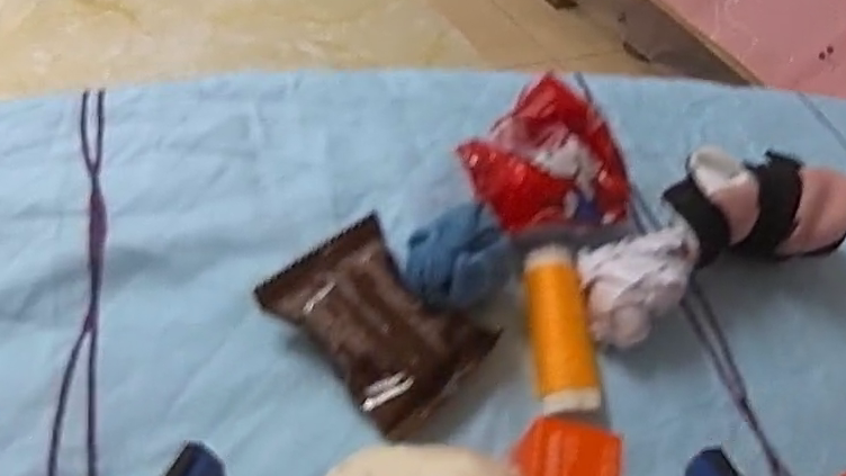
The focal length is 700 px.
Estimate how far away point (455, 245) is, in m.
0.195
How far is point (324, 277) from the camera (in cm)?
19.8
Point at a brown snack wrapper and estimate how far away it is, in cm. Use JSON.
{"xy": [401, 355], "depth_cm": 19.0}
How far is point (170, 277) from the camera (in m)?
0.202
